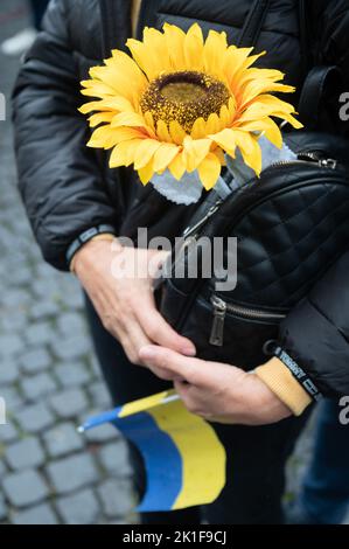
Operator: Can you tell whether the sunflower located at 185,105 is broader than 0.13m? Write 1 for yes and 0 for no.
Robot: 1
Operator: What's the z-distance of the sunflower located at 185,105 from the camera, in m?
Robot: Around 1.17m.
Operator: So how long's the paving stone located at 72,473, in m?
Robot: I'd say 0.10m.
